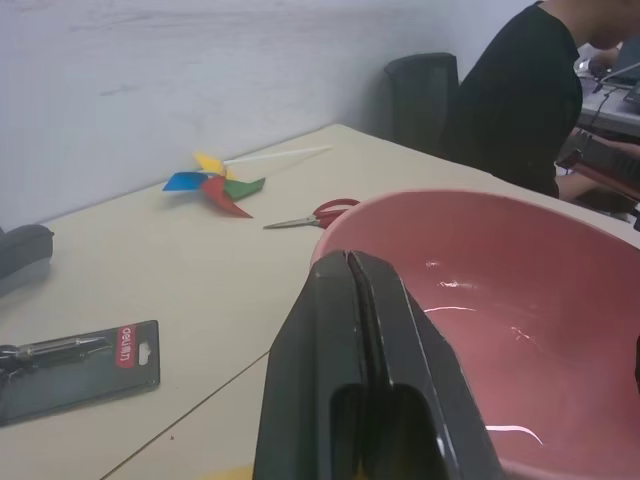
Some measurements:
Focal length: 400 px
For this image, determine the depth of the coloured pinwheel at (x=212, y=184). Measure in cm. Approx. 60.4 cm
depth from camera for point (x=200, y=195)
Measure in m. Approx. 0.628 m
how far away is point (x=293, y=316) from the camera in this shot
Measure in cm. Approx. 7.5 cm
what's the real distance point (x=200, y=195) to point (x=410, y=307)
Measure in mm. Approx. 600 mm
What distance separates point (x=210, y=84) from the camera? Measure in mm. Approx. 694 mm
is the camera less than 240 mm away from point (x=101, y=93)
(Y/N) N
